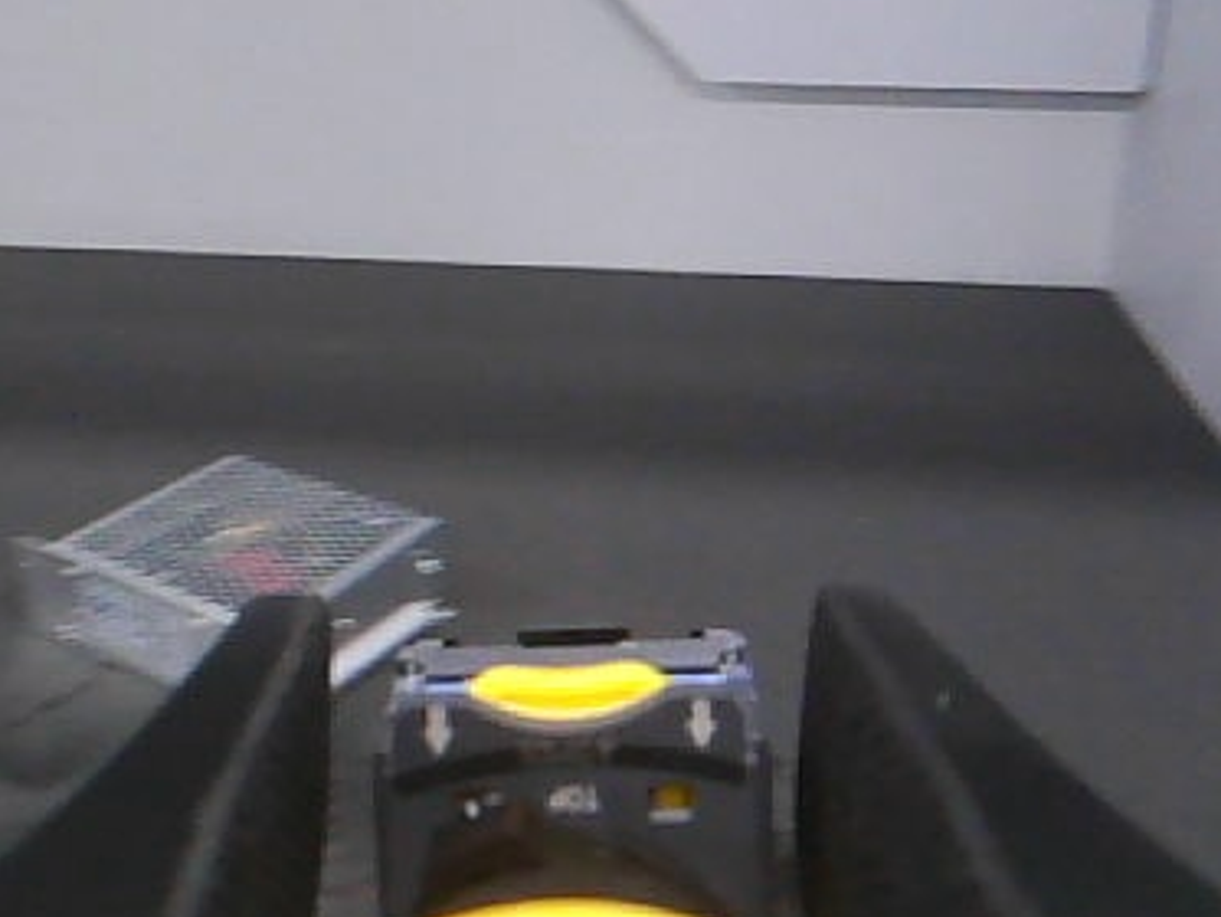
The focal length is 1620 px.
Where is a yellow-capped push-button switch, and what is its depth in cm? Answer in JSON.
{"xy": [594, 689], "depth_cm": 12.1}
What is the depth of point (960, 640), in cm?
62.8
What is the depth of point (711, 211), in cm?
103.9
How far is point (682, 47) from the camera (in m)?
0.98
